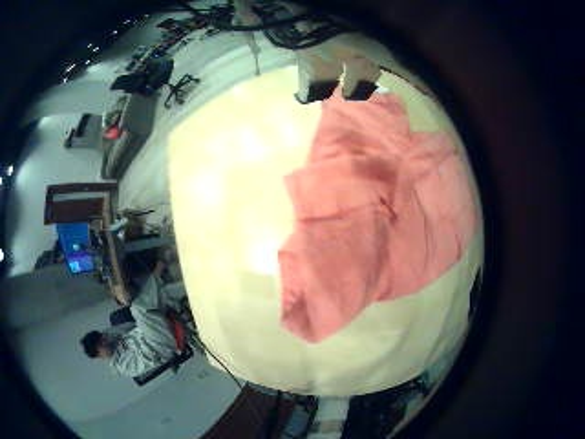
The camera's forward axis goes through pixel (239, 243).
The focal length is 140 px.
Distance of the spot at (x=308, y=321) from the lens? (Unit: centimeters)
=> Approximately 13.1 cm.
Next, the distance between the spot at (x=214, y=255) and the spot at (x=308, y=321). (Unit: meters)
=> approx 0.205 m
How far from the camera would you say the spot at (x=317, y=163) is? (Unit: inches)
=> Close to 5.4 in.
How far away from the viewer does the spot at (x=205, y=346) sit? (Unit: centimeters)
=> The camera is 37.5 cm from the spot at (x=205, y=346).
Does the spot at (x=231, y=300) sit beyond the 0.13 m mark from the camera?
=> yes
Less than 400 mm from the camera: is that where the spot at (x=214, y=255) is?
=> yes
